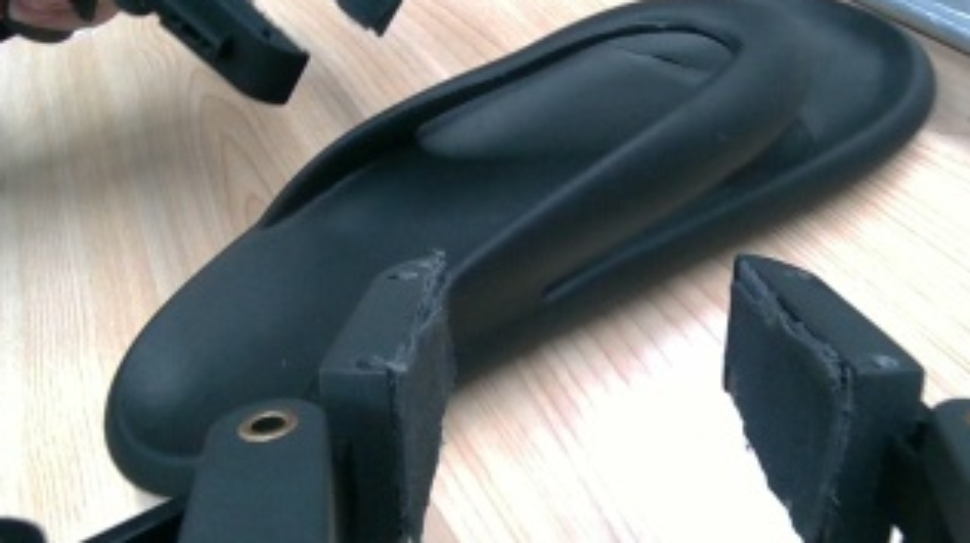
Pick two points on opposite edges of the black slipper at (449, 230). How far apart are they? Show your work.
Physical size ~ 28.1 cm
Opposite edges: (108, 405), (871, 16)
Size in pixels = sqrt((871 - 108)**2 + (405 - 16)**2) = 856 px
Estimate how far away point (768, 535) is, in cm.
16.3
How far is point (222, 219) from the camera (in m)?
0.27
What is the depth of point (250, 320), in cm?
20.4
